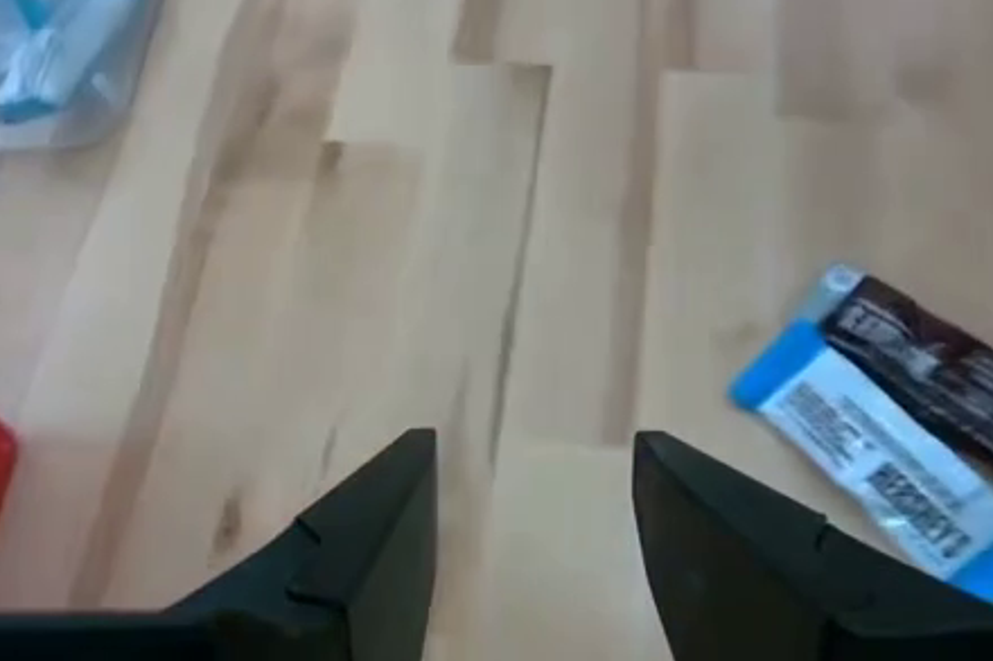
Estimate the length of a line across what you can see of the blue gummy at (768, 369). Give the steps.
Physical span ≈ 3.5 cm
Opposite edges: (732, 400), (817, 329)
Apparent span = √((817 - 732)² + (400 - 329)²) = 111 px
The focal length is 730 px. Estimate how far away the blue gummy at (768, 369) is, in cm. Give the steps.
Distance from the camera = focal length × physical span / apparent span = 730 × 3.5 / 111 = 23.0 cm
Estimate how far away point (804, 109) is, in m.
0.276
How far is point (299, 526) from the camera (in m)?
0.073
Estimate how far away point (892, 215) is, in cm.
25.5
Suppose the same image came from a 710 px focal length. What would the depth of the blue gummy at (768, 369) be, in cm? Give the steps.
Distance from the camera = focal length × physical span / apparent span = 710 × 3.5 / 111 = 22.4 cm
